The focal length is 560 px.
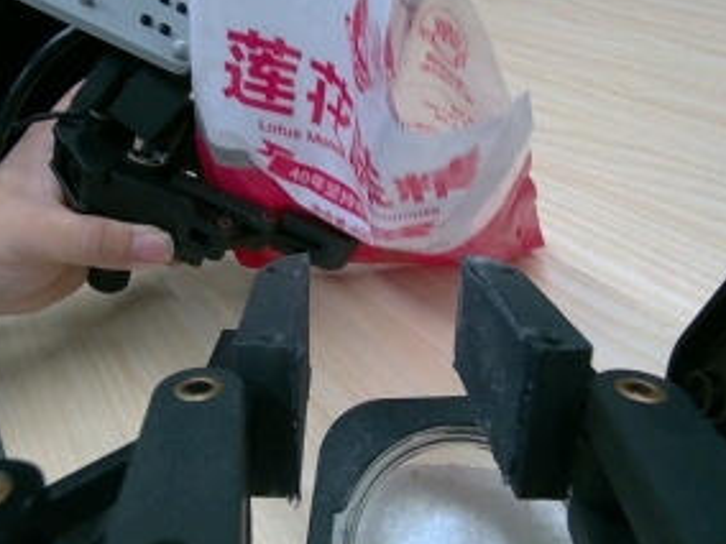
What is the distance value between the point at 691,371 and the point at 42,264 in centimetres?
24.0

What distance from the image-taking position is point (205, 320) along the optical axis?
0.994ft

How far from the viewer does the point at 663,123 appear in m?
0.34

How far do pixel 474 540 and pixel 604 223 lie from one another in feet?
0.66

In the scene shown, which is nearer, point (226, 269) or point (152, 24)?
point (152, 24)

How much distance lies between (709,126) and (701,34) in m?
0.11

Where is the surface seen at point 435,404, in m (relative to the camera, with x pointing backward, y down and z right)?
(-0.153, 0.036, 0.020)

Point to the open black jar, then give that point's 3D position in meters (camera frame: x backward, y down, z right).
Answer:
[435, 506], at (-0.153, 0.064, 0.020)

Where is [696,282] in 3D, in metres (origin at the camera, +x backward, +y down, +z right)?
(-0.261, 0.005, 0.153)

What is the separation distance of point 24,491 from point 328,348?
222 mm

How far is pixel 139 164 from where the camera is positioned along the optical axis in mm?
221

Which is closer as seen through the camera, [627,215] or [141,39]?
[141,39]

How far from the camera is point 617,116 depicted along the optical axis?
353 mm

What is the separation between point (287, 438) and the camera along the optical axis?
0.258ft

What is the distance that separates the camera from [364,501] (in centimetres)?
14.6

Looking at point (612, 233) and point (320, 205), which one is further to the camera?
point (612, 233)

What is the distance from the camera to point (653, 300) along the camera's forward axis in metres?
0.26

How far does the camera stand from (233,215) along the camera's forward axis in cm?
22.5
